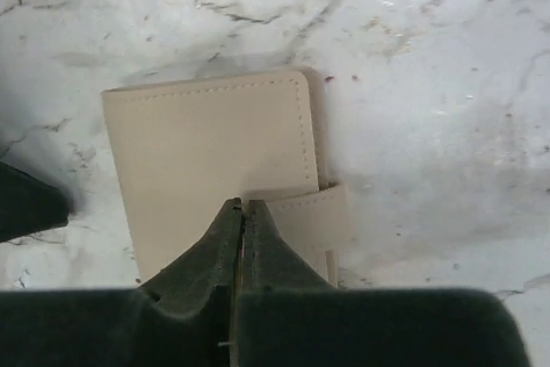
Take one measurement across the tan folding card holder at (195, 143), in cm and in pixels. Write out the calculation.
True span ≈ 7.8 cm
Edges: (123, 197), (326, 174)
Span in pixels = sqrt((326 - 123)^2 + (197 - 174)^2) = 204 px
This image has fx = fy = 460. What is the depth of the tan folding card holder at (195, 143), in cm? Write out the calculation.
Depth = focal length * true span / span in pixels = 460 * 7.8 / 204 = 17.6 cm
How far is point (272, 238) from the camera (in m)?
0.11
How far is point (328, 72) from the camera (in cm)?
15.8
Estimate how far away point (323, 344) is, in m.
0.03
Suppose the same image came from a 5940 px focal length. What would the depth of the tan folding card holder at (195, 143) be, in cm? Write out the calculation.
Depth = focal length * true span / span in pixels = 5940 * 7.8 / 204 = 227.1 cm
